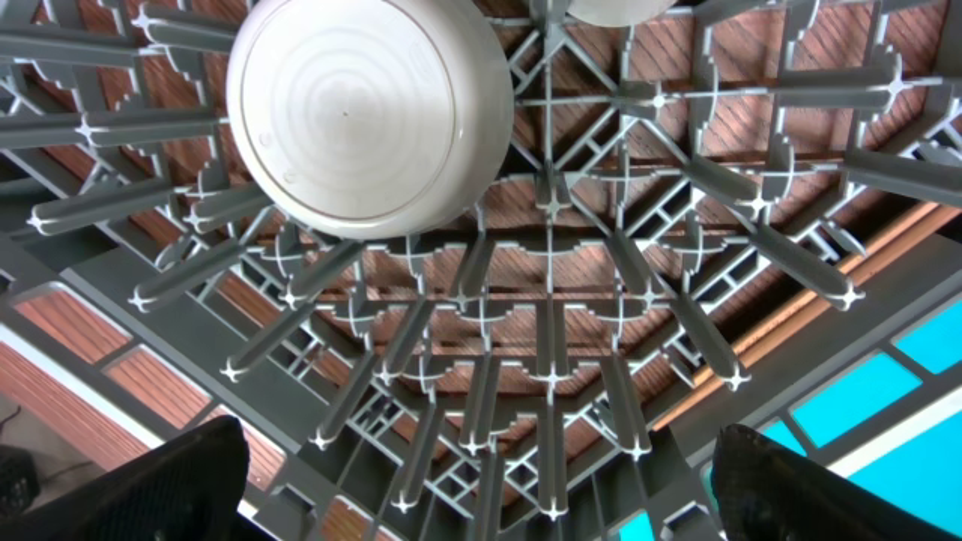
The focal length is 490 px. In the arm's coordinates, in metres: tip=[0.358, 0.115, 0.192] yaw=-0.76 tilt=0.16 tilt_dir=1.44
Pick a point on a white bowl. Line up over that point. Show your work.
White bowl: pixel (372, 95)
Where the gripper would land: (513, 223)
Error right in the image ≈ -0.049 m
Error up in the image ≈ 0.065 m
Image right, in the arm's axes = (cos(yaw), sin(yaw)) = (cos(-0.76), sin(-0.76)) = (0.725, -0.689)
Image up, in the arm's axes = (-sin(yaw), cos(yaw)) = (0.689, 0.725)
Move = error right × image right + error up × image up = -0.049 × (0.725, -0.689) + 0.065 × (0.689, 0.725) = (0.009, 0.081) m
New position = tip + move = (0.358, 0.115) + (0.009, 0.081) = (0.367, 0.196) m
Distance to move = √(0.009² + 0.081²) = 0.081 m
Lined up already (within 0.02 m)? 0.081 ≥ 0.02, so no
